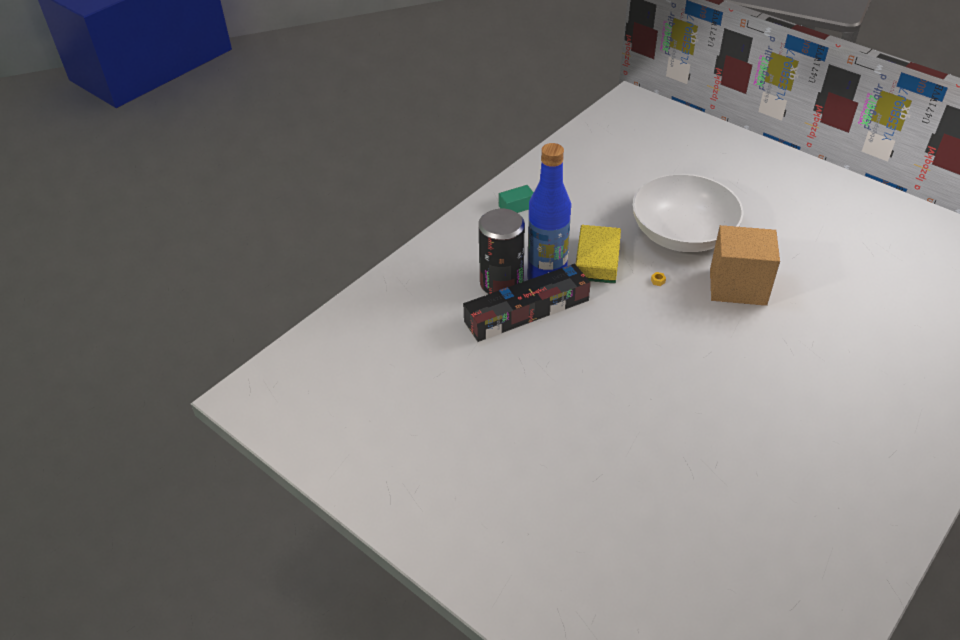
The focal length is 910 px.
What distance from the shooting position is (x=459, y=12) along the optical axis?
3.788 metres

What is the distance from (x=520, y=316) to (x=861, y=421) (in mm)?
472

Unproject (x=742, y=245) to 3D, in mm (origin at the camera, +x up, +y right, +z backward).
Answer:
(106, 372, -1287)

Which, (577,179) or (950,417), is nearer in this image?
(950,417)

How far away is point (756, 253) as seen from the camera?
4.183 ft

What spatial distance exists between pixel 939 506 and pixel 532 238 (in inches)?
24.55

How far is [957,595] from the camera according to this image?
1.943m

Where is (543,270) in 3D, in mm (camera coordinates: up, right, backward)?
(73, 93, -1333)

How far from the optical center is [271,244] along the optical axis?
2.782m

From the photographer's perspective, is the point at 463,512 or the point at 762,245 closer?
the point at 463,512

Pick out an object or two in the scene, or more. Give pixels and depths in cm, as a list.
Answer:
- block [515,199]: 146.5 cm
- box [744,265]: 127.8 cm

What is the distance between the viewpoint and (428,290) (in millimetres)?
1363

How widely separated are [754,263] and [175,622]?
1424mm

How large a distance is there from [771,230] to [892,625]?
564mm

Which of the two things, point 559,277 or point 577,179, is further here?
point 577,179

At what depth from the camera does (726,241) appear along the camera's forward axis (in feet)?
4.245

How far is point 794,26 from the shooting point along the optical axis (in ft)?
4.853

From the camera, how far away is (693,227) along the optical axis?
1446mm
